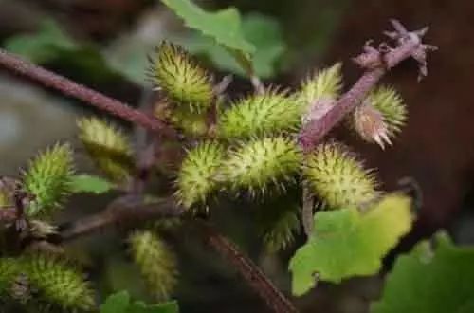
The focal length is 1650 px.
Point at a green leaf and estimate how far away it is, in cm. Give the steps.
Location: (350, 242)
Edge pixels: (293, 277), (410, 206)
Span in the image = √((410 − 293)² + (277 − 206)²) = 137 px
True span ≈ 3.0 cm
Distance = focal length × true span ÷ span in the image = 1650 × 3.0 ÷ 137 = 36.1 cm
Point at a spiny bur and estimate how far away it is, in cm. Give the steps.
Location: (260, 116)
Edge pixels: (217, 126), (300, 107)
Span in the image = √((300 − 217)² + (126 − 107)²) = 85 px
True span ≈ 2.1 cm
Distance = focal length × true span ÷ span in the image = 1650 × 2.1 ÷ 85 = 40.8 cm
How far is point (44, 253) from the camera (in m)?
0.420
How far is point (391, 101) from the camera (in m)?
0.417
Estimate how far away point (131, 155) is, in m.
0.463
